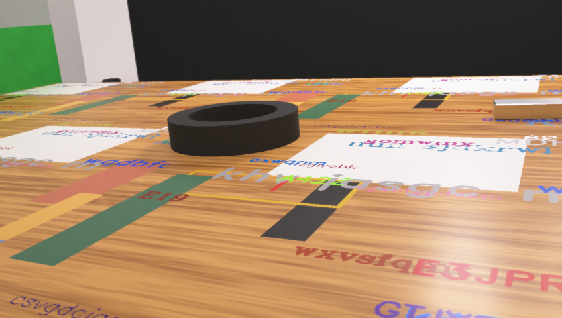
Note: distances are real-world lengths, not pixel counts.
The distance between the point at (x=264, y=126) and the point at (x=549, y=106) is 0.236 m.
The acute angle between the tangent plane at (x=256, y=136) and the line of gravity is 0 deg.
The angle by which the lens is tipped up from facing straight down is 75 deg.
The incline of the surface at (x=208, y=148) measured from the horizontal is 90 deg.
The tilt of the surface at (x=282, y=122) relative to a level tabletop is 90 deg.
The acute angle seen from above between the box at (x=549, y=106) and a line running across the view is 16 deg.
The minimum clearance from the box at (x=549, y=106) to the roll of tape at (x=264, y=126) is 0.166 m.
